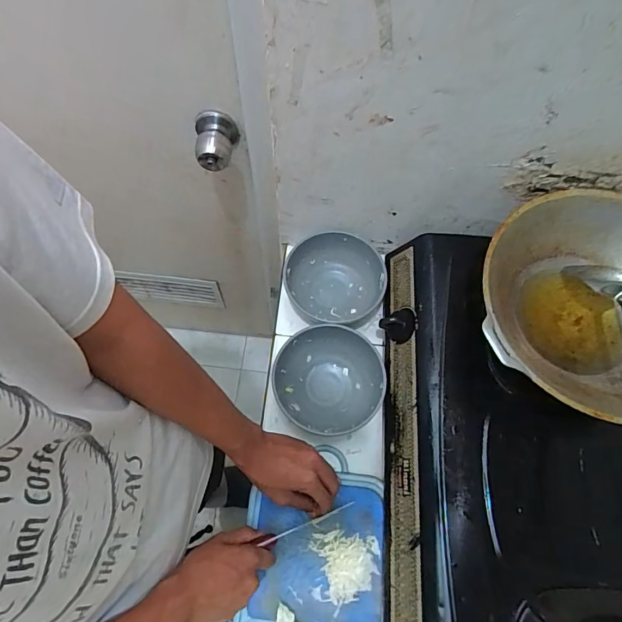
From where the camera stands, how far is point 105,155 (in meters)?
0.779

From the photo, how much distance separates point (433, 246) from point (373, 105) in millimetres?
244

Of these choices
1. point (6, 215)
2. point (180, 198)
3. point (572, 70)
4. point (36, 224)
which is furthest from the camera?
point (180, 198)

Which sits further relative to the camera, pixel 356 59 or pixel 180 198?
pixel 180 198

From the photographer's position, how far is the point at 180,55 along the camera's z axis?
585 mm

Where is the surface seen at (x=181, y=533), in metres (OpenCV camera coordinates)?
(-0.143, 0.246, 0.464)

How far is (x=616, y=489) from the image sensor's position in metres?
0.511

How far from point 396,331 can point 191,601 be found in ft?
1.379

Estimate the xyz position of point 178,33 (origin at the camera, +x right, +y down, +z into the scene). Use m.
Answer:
(-0.175, -0.366, 0.555)

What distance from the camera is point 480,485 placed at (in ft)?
1.703

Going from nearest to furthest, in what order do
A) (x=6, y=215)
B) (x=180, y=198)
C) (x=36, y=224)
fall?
(x=6, y=215), (x=36, y=224), (x=180, y=198)

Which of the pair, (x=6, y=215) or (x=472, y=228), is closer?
(x=6, y=215)

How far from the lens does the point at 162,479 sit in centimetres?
44.0

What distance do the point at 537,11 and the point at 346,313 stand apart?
44.8 centimetres

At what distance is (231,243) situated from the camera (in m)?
0.989

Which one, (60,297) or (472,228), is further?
(472,228)

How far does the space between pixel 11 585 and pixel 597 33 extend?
2.022 feet

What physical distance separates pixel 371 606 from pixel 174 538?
0.278 metres

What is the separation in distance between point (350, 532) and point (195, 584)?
8.54 inches

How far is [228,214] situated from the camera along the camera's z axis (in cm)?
87.6

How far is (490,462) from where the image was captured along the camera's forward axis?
533mm

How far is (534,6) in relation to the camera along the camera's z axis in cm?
36.0

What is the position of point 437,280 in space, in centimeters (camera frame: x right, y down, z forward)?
(18.0, -4.4, 60.0)
